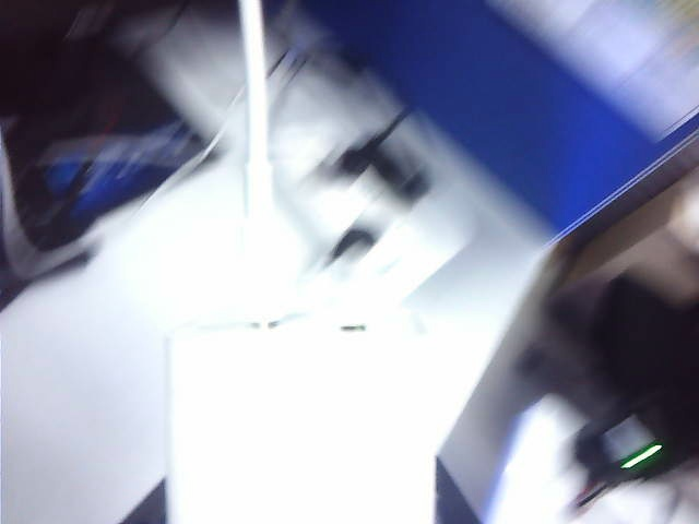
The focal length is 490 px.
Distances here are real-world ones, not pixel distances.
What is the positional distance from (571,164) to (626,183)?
81mm

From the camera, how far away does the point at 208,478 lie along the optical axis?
0.074 meters

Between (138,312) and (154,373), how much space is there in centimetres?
5.3

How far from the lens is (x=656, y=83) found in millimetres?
649

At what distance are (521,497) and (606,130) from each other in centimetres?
50.5

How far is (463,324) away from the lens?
2.051ft

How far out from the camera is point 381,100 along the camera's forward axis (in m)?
0.809

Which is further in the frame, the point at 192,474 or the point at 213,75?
the point at 213,75

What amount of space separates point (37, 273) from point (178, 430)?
0.340 metres

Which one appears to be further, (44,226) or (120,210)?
(120,210)

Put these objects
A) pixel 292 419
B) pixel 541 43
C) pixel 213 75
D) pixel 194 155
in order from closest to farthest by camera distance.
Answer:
pixel 292 419, pixel 194 155, pixel 213 75, pixel 541 43

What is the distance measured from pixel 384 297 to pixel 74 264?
287 millimetres

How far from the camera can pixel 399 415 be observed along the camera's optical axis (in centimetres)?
7.3

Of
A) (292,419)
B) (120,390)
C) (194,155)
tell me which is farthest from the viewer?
(194,155)

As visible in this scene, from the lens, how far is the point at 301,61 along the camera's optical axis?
26.91 inches

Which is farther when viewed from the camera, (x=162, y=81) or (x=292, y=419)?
(x=162, y=81)

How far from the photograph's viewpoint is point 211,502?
0.074 meters

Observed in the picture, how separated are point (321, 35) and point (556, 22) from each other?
1.219ft

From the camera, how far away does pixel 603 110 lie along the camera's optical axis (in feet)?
2.294

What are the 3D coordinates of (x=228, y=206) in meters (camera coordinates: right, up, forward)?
(-0.130, 0.056, 0.497)

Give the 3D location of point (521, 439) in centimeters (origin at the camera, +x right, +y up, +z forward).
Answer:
(18.7, -20.3, 57.3)

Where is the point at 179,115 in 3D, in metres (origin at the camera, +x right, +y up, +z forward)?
(-0.187, 0.155, 0.519)

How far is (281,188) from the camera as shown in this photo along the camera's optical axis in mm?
533
